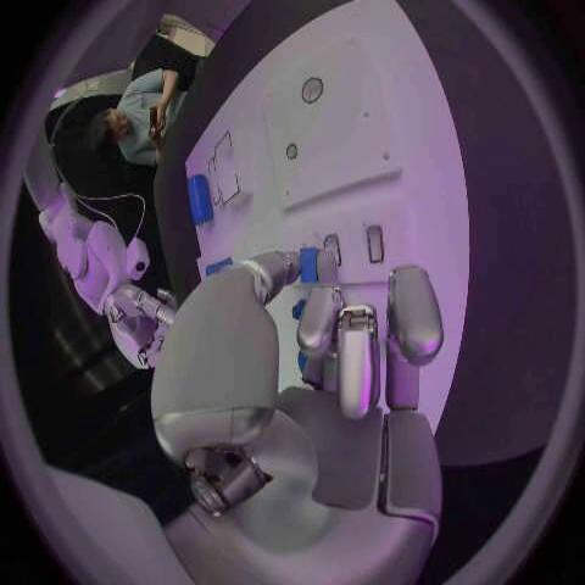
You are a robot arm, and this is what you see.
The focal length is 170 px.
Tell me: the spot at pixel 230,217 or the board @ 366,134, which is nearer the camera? The board @ 366,134.
